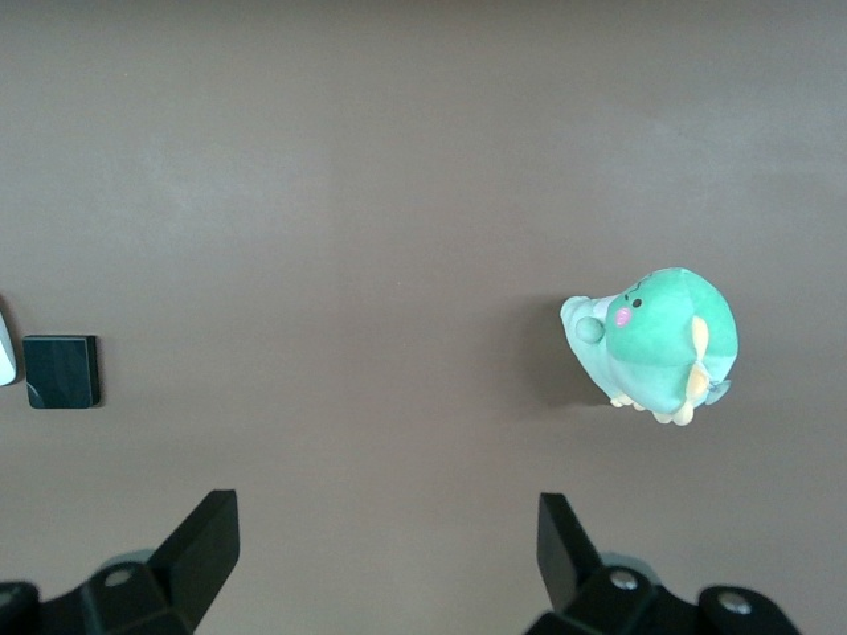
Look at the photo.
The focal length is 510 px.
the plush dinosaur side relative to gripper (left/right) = right
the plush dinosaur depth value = 41.3 cm
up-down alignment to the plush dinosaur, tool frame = up by 1.3 cm
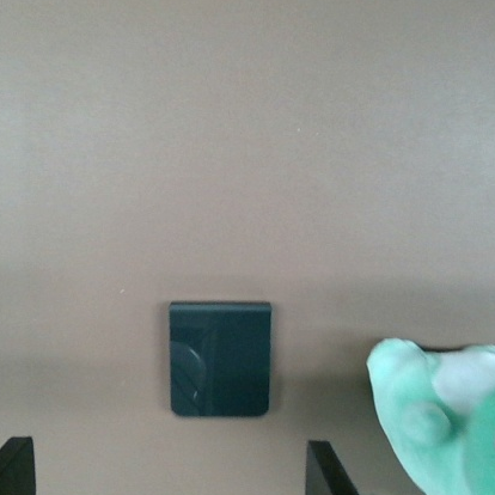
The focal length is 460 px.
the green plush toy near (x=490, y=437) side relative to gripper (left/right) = right
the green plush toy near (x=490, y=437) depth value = 20.6 cm
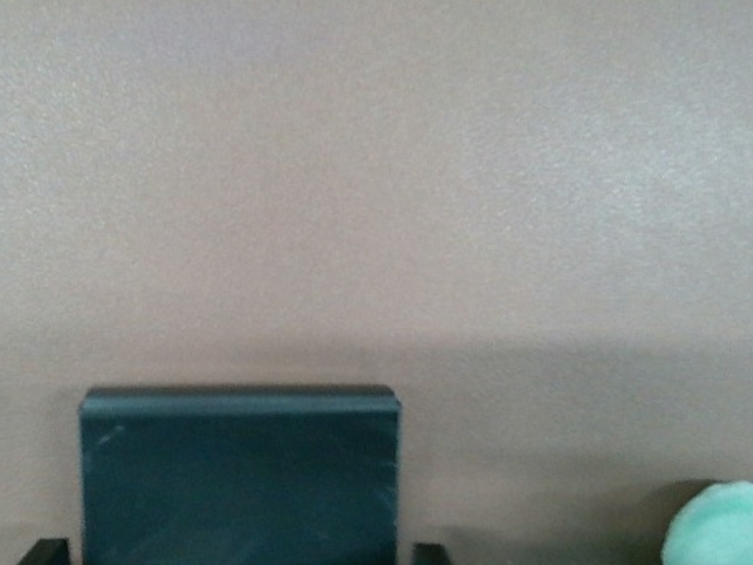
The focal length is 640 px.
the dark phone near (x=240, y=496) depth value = 13.6 cm
